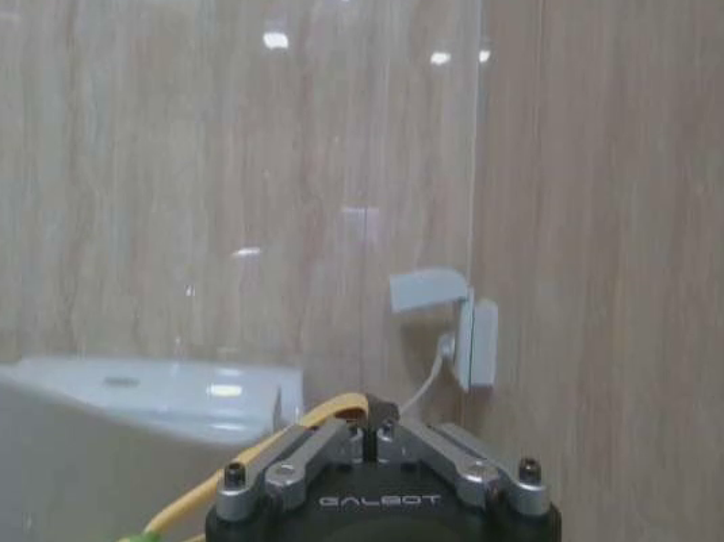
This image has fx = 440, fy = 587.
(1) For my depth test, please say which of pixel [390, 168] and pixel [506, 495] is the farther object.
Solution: Pixel [390, 168].
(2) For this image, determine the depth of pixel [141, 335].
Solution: 75.4 cm.
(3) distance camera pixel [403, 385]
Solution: 77.9 cm.
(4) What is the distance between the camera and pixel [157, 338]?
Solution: 75.6 cm.
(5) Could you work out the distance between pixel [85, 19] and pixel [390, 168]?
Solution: 57.8 cm.
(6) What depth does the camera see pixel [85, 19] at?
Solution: 77.0 cm.
